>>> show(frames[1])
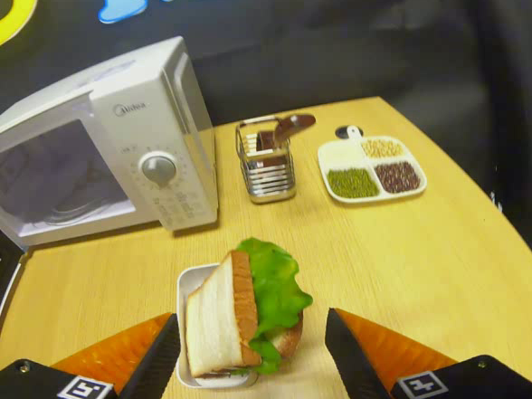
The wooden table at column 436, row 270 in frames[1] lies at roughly 0.294 metres from the camera.
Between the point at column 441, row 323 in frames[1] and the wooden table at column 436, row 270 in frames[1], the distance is 0.076 metres.
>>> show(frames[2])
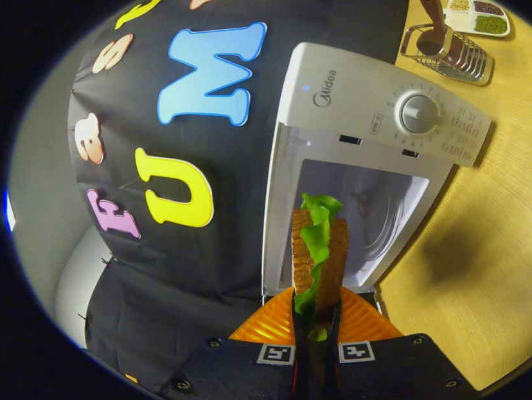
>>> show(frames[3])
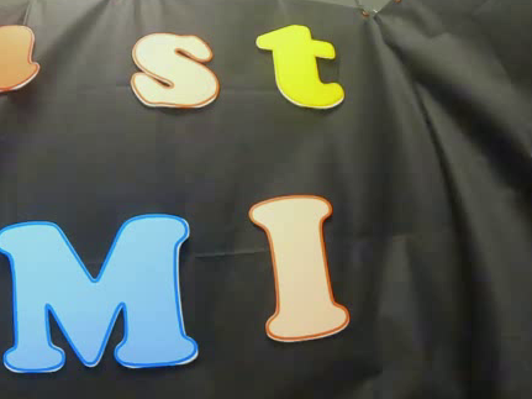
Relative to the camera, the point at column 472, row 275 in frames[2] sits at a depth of 0.139 metres.
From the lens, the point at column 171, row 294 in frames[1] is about 0.336 metres away.
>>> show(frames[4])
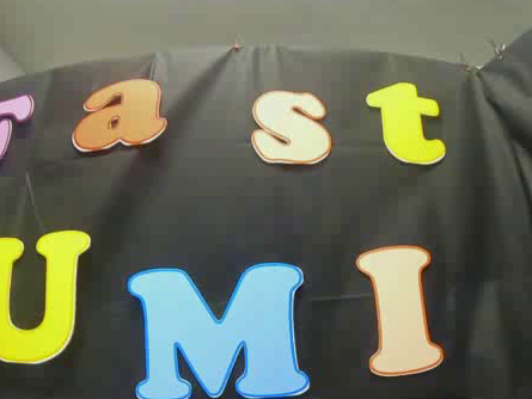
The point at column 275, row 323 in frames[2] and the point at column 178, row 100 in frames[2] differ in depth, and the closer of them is the point at column 275, row 323 in frames[2].
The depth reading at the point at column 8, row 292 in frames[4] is 0.658 metres.
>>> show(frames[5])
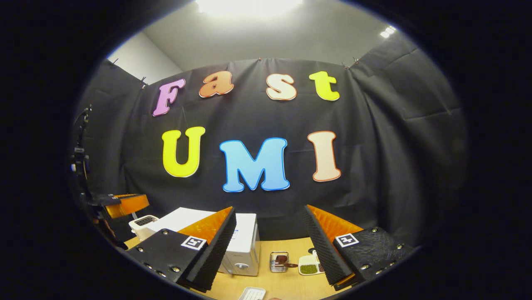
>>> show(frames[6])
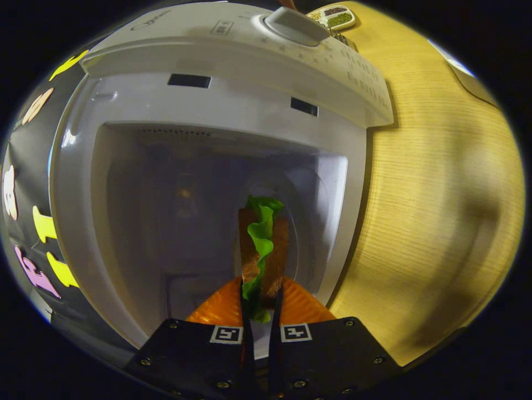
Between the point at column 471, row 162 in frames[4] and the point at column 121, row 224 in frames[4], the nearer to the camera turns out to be the point at column 121, row 224 in frames[4].
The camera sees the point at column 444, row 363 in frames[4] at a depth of 0.693 metres.
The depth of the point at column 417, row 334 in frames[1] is 0.243 metres.
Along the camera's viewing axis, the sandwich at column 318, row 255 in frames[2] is 0.108 metres out.
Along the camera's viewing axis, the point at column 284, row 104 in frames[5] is 0.715 metres out.
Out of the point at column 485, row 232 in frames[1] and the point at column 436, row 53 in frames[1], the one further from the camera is the point at column 436, row 53 in frames[1].
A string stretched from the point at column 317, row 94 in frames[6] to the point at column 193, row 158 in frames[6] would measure 0.216 metres.
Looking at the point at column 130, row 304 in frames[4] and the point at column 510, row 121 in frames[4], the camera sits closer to the point at column 130, row 304 in frames[4].
